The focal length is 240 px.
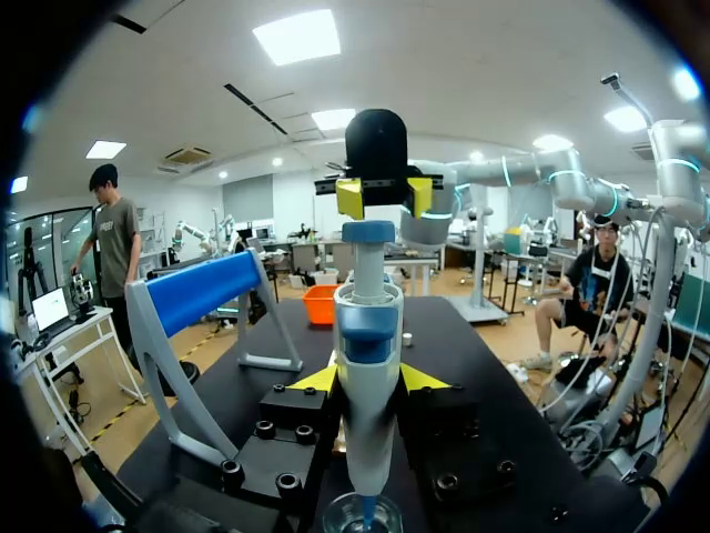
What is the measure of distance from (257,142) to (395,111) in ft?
7.45

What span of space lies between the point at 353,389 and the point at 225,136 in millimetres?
3891

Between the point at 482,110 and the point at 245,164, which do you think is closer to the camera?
the point at 482,110

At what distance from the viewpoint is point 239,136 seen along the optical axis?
271.4cm

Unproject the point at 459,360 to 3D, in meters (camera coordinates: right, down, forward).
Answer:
(0.216, 0.191, 0.496)

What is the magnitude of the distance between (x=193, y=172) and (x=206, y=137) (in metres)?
1.46

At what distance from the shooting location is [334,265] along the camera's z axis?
4.23 metres

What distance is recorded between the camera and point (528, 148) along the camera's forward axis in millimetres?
3286

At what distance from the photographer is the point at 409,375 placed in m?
0.09

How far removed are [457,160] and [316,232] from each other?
3.59 metres

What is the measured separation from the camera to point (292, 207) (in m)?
5.39

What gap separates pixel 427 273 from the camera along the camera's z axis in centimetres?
209.3

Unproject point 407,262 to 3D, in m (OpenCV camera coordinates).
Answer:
(0.338, -0.128, 1.936)

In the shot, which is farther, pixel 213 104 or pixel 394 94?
pixel 394 94

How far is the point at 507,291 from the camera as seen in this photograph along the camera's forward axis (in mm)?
3292

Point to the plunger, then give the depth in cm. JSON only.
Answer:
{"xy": [366, 231], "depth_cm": 8.0}

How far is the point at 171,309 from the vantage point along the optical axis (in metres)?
0.21

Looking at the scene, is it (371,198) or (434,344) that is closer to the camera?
(371,198)
